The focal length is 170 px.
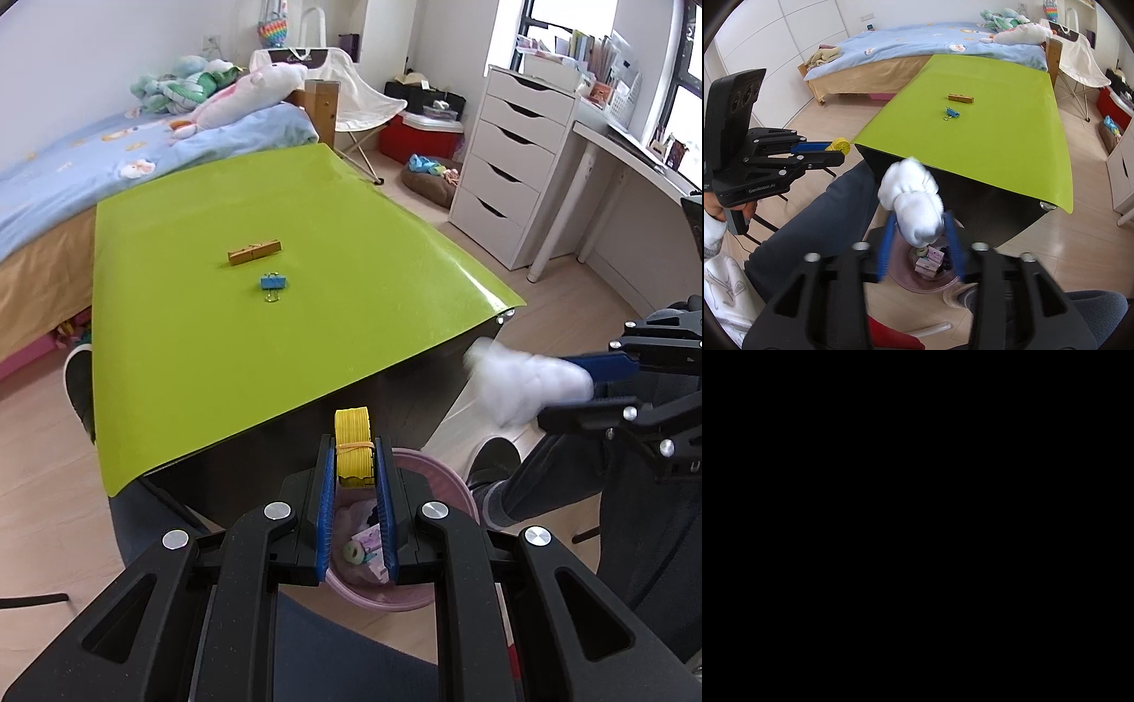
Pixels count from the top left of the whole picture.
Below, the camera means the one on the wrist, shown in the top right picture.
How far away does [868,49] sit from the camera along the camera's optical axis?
2.499ft

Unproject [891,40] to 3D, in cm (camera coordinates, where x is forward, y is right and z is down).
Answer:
(99.5, -22.4, -108.4)

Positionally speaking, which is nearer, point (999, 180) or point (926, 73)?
point (999, 180)

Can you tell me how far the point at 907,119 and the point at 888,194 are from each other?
0.812ft

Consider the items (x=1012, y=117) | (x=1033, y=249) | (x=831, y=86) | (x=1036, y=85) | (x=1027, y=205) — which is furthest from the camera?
(x=831, y=86)

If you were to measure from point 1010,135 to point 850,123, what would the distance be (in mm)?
1120

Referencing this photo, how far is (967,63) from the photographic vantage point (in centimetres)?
48.8

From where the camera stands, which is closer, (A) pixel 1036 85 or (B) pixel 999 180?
(B) pixel 999 180

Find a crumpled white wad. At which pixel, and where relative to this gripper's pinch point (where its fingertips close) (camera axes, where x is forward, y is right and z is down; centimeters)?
(912,199), offset (-0.6, -0.6, -1.8)

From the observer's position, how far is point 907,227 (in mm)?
112

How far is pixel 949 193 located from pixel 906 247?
0.927ft

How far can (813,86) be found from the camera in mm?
1212

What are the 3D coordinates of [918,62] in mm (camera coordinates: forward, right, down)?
(685, -2, -557)

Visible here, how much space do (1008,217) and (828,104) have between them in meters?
1.772

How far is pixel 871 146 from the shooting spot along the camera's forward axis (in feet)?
1.043

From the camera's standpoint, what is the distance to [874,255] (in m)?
0.076

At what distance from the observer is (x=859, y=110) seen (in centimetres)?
117.9

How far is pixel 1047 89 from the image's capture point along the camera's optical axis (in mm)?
352
